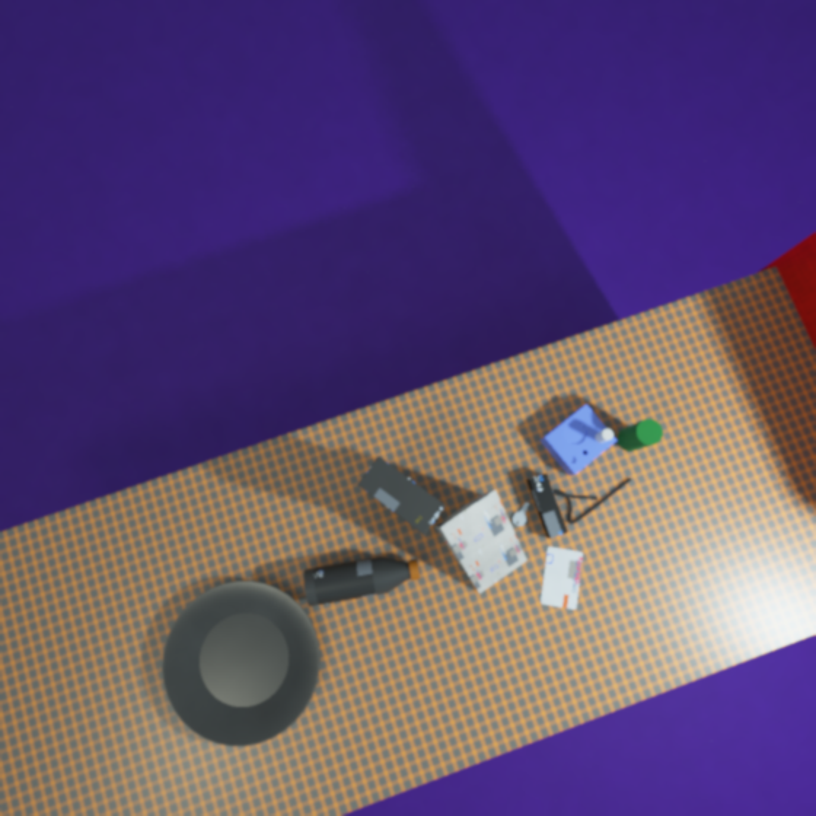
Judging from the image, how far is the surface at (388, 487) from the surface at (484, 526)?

16.1 cm.

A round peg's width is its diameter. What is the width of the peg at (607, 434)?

1.6 cm.

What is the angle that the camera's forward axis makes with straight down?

10°.

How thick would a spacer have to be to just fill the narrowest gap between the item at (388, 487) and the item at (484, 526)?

1.2 cm.

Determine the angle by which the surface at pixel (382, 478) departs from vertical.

90°.

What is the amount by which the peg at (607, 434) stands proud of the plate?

3.6 cm.

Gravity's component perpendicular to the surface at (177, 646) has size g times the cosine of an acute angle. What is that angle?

22°.

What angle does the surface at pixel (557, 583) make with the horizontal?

0°.

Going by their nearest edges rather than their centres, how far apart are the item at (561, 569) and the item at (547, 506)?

1.4 cm.

